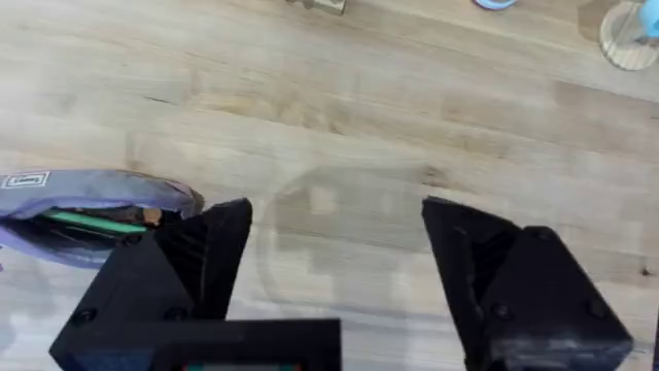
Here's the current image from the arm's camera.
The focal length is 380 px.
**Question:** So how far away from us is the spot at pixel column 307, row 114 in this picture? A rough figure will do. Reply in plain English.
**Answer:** Maybe 0.49 metres.

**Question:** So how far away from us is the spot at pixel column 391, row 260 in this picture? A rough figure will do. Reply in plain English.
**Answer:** Maybe 0.50 metres.

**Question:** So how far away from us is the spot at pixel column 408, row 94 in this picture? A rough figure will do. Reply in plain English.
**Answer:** Maybe 0.51 metres.

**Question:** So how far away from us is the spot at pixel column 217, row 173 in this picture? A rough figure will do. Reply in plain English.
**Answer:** Maybe 0.47 metres.

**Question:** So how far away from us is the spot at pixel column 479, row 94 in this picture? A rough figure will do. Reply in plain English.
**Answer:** Maybe 0.52 metres.

